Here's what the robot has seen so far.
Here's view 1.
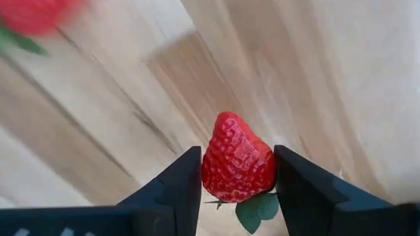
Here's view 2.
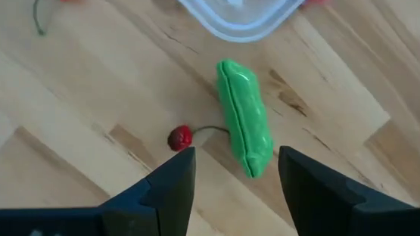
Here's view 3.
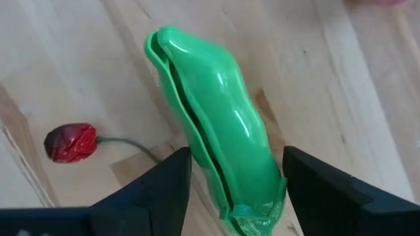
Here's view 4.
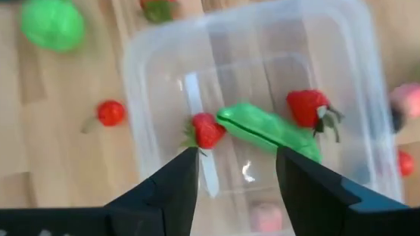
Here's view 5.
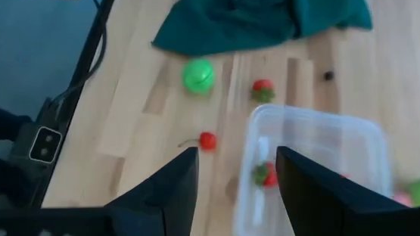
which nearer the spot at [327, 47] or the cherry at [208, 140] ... The cherry at [208, 140]
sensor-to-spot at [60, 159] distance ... 0.354 m
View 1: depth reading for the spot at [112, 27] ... 0.115 m
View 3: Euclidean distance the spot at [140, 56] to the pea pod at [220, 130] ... 0.060 m
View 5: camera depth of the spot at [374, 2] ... 0.447 m
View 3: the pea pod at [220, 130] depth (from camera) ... 0.090 m
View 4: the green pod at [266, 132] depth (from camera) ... 0.198 m
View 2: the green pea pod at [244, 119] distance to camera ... 0.178 m
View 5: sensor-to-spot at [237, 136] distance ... 0.365 m
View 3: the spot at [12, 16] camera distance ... 0.123 m
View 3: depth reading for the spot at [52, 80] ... 0.129 m
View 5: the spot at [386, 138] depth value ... 0.364 m
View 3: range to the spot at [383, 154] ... 0.111 m
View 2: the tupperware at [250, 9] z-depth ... 0.184 m
